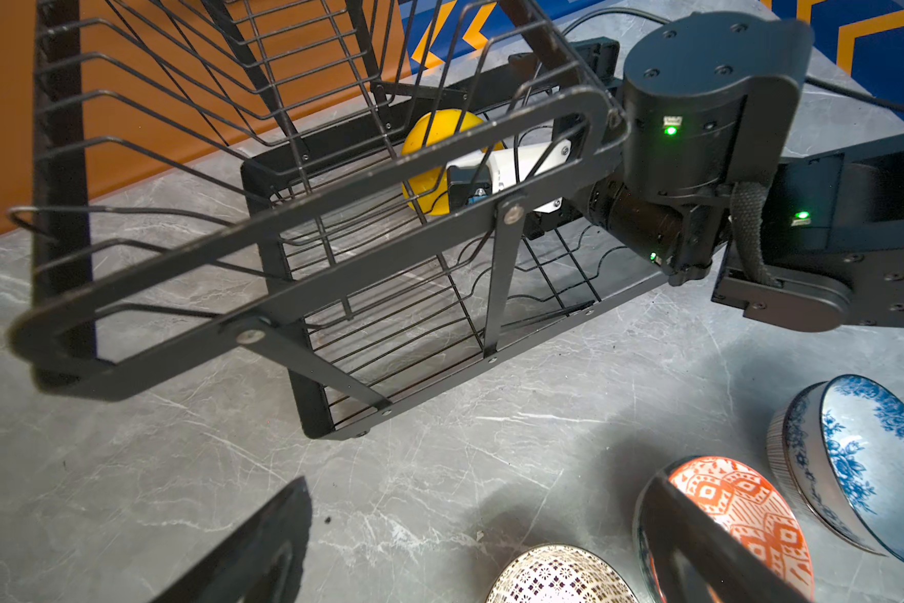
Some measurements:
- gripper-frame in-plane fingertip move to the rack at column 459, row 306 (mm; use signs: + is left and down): [+18, +80]
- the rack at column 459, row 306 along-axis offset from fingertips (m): 0.264
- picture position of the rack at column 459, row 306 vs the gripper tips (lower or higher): higher
